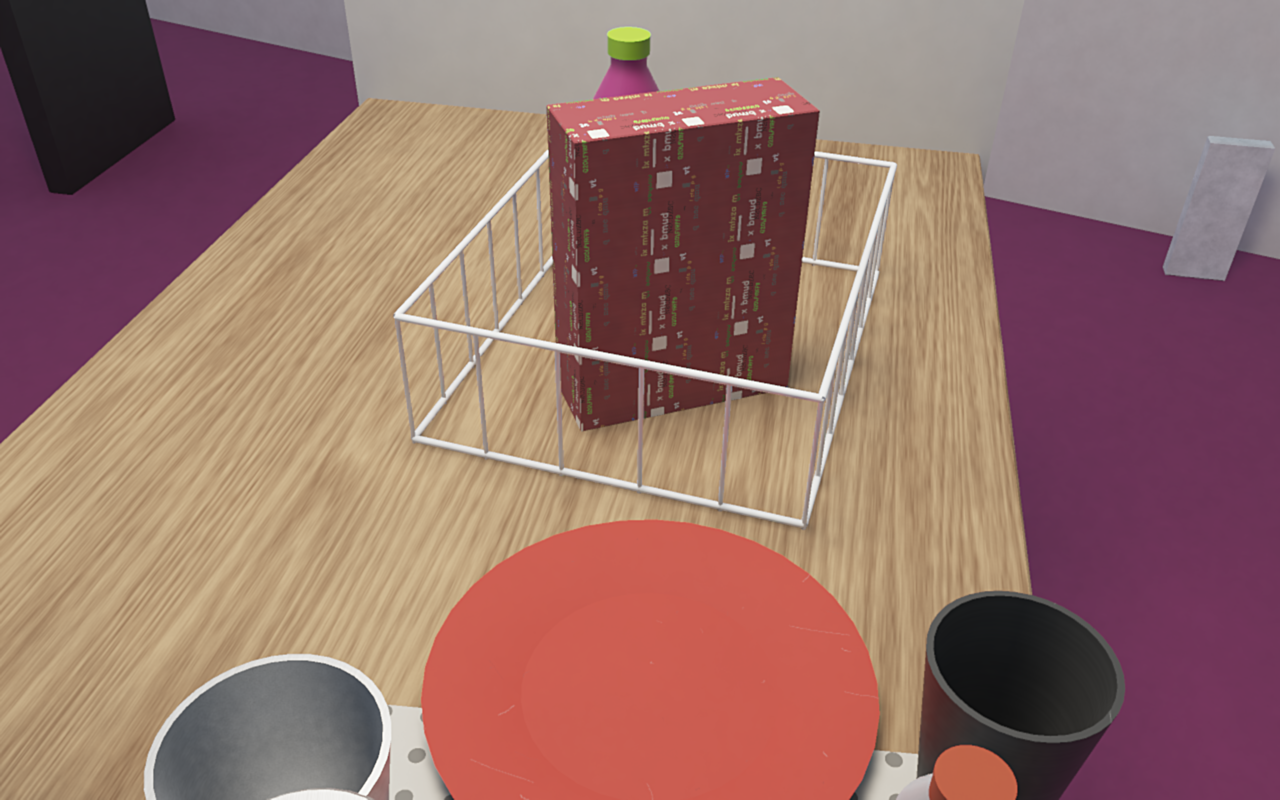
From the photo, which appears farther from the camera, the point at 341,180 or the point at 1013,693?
the point at 341,180

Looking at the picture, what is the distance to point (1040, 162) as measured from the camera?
9.492 ft

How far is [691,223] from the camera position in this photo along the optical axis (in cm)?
68.0

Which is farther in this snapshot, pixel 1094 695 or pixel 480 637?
pixel 480 637

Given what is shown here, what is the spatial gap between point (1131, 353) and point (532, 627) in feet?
7.026

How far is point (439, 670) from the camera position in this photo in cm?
56.5

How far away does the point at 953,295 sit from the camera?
0.898 m

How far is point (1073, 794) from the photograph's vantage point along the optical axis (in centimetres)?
152.1

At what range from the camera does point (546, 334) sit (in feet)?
2.768

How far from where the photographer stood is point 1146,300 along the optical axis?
2.580m

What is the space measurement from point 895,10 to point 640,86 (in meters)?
0.409

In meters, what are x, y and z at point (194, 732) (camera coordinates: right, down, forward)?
(-0.181, 0.135, 0.445)

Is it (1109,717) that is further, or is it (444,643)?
(444,643)

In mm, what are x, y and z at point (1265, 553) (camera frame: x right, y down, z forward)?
(1088, 267, 1907)

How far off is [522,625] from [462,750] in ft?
0.282

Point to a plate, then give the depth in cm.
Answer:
(649, 674), 57.7 cm

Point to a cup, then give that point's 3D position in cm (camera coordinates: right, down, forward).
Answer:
(1018, 688), at (17.7, 13.5, 51.2)

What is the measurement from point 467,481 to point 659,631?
177mm

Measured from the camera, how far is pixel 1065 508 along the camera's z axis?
1993 mm
